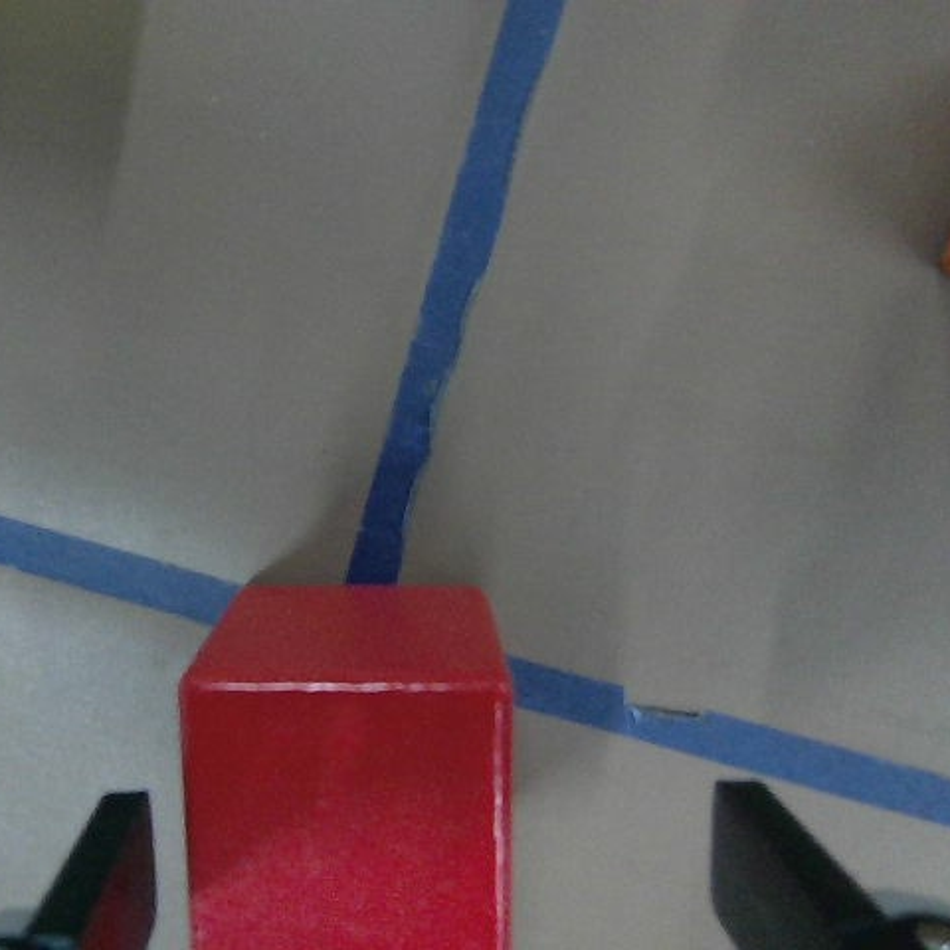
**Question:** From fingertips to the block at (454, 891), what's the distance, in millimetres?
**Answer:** 23 millimetres.

